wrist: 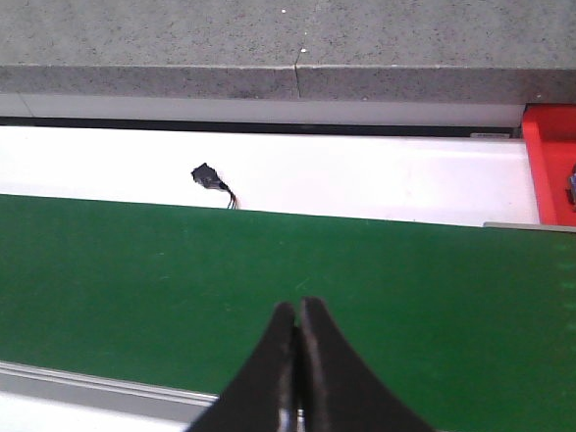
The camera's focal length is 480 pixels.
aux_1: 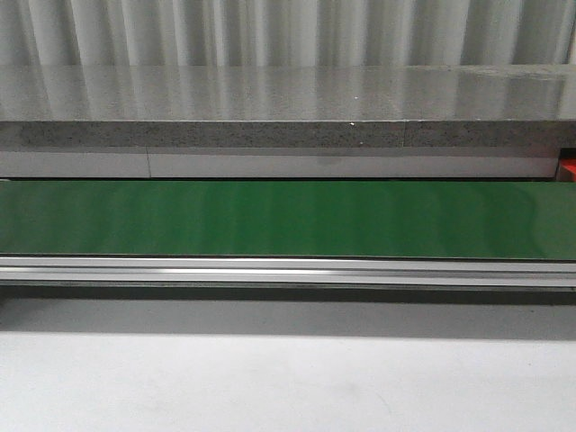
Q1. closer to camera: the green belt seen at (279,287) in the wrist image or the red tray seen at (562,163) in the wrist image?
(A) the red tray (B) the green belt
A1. B

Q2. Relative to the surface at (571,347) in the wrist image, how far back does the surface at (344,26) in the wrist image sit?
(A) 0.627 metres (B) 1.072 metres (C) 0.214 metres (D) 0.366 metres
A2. C

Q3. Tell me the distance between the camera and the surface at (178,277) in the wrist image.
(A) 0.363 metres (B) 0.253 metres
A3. A

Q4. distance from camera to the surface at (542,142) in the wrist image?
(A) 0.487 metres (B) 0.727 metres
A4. A

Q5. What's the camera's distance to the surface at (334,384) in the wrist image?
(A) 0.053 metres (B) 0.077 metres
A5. B

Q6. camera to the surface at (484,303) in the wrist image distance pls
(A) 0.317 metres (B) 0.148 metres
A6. A

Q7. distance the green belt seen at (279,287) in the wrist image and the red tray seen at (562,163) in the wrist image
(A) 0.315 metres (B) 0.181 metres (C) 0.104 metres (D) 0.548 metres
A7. A

